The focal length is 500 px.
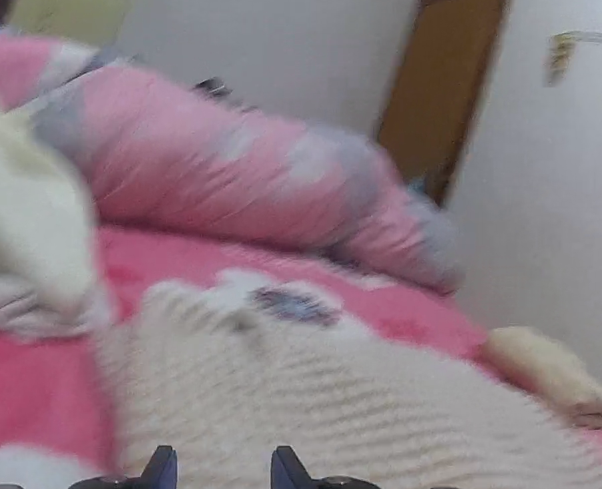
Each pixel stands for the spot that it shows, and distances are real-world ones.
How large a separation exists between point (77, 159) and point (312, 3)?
2712mm

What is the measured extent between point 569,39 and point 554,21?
6.19 inches

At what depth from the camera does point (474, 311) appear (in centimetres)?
212.6

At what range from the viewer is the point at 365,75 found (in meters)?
3.144

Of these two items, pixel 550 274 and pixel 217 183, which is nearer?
pixel 217 183

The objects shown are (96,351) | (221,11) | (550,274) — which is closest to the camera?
(96,351)

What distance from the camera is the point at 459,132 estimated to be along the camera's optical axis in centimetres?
248.7

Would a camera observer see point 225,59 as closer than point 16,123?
No

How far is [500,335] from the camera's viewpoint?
80.2 cm

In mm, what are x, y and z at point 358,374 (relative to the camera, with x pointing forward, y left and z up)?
(338, -41, -89)

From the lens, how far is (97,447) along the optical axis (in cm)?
24.0

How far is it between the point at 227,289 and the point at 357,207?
0.497 meters

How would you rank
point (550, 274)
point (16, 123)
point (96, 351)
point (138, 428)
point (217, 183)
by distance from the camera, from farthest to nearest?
point (550, 274), point (217, 183), point (16, 123), point (96, 351), point (138, 428)

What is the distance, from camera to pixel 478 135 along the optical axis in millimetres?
2374

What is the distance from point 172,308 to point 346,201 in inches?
28.24

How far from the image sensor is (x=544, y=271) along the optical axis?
1841 millimetres

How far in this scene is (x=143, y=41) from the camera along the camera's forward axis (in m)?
2.658

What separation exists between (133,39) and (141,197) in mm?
2326

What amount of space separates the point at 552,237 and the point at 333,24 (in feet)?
6.378

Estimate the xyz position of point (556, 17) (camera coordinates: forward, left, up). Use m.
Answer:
(1.969, -1.241, 1.125)

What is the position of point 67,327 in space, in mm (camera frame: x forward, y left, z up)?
(350, 178, -60)

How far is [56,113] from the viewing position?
2.052 ft

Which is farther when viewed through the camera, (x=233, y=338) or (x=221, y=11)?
(x=221, y=11)
